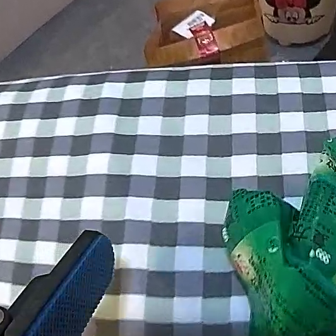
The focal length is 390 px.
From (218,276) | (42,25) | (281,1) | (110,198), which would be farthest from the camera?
(42,25)

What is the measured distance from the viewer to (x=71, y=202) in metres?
0.158

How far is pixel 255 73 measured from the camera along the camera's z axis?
0.555 ft

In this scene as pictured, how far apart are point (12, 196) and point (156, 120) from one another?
74mm

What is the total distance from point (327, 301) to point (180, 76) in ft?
0.388

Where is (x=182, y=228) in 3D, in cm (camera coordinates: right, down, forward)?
(0.5, 2.2, 14.4)

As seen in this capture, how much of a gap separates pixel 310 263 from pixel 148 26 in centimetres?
98.4

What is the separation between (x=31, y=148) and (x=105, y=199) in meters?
0.048

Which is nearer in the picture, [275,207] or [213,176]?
[275,207]

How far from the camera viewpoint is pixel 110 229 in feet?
0.490

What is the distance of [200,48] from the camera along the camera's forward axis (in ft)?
1.866

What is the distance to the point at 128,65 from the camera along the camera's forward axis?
3.072 ft

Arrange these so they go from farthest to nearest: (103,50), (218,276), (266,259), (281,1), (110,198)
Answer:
(103,50)
(281,1)
(110,198)
(218,276)
(266,259)

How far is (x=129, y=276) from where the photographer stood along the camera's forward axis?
140 millimetres

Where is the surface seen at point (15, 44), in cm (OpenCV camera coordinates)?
(-48.2, -35.1, 108.9)

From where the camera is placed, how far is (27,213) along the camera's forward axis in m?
0.162

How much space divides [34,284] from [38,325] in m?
0.014

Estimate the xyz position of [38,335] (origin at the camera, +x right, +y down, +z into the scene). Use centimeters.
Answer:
(-3.1, 3.7, 7.9)

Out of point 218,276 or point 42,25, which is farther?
point 42,25

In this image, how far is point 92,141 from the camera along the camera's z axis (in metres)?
0.168

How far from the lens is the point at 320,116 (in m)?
0.152

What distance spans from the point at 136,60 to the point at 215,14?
0.379 metres
